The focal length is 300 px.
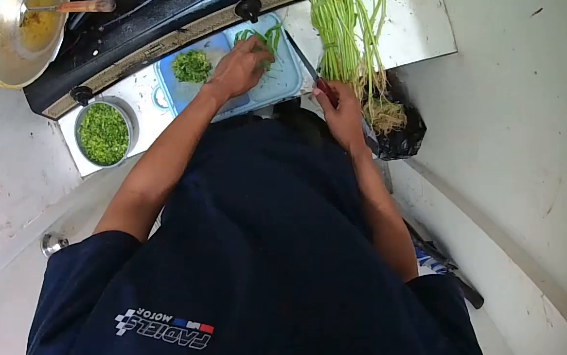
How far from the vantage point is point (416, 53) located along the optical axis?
65.3 cm

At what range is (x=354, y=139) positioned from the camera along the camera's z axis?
53.9 centimetres

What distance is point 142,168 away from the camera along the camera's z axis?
38.3 cm

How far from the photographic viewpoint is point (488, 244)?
68.1 cm

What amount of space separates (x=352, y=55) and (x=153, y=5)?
1.460 ft

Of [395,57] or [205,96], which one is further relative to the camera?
[395,57]

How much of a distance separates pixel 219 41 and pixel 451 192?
33.59 inches

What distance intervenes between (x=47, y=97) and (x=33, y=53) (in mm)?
117

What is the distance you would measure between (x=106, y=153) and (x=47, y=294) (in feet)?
1.604

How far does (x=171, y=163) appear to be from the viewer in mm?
405

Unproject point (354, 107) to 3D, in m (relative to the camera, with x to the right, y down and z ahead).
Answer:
(0.137, -0.132, 0.550)

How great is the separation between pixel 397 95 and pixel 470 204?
56.0cm

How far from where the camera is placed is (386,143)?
43.62 inches

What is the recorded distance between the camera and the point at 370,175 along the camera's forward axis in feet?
1.680

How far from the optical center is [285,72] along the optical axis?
64.3 centimetres

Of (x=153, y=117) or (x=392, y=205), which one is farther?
(x=153, y=117)

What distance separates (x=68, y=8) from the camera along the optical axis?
34.4 centimetres

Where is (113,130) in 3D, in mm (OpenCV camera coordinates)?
(-399, -110, 618)

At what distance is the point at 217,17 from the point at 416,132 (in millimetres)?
851

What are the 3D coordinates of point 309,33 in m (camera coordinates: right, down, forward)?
(0.065, -0.324, 0.623)
